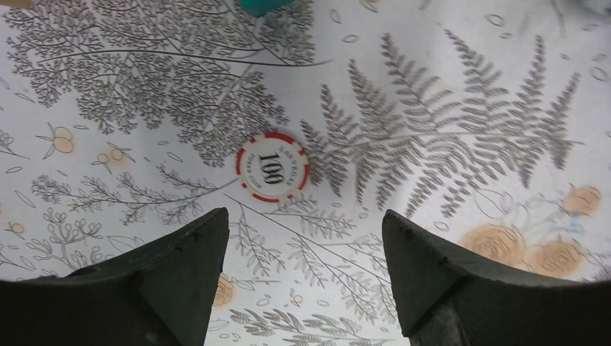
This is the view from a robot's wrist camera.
For a two-finger grasp, how wide is the chip in centimetres? Digits only.

3.9

